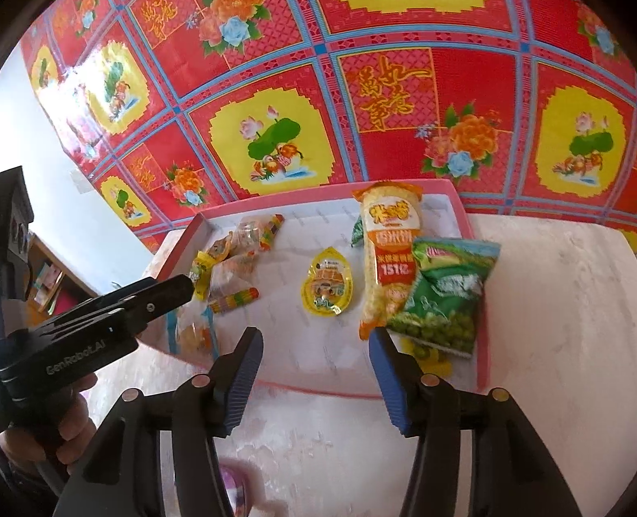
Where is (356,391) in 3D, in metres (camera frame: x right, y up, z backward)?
(0.023, -0.081, -0.137)

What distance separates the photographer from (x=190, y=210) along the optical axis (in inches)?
11.98

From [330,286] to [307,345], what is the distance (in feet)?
0.145

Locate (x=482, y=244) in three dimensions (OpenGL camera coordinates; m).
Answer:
(0.092, 0.009, -0.119)

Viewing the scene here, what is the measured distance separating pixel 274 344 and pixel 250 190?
6.47 inches

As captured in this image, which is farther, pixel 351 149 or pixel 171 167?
pixel 171 167

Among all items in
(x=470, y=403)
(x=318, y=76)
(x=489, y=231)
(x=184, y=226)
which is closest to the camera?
(x=470, y=403)

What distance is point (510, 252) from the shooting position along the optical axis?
161 mm

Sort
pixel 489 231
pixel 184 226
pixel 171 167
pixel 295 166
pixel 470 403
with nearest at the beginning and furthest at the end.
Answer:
pixel 470 403 < pixel 489 231 < pixel 295 166 < pixel 171 167 < pixel 184 226

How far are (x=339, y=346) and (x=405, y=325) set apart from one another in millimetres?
52

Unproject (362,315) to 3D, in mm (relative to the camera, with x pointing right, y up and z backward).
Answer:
(28, -36, -155)

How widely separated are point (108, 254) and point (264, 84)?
728 mm

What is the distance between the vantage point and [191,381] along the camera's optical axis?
0.229 feet

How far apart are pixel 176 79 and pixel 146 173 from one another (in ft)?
0.478

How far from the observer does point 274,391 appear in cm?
15.0

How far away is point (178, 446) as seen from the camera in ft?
0.140

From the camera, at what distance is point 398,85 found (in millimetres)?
140

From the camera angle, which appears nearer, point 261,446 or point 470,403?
point 470,403

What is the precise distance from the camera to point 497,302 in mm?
143

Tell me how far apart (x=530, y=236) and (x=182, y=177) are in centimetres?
36.8

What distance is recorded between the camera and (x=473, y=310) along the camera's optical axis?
112 millimetres

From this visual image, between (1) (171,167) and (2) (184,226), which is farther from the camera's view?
(2) (184,226)

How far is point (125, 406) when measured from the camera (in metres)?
0.051
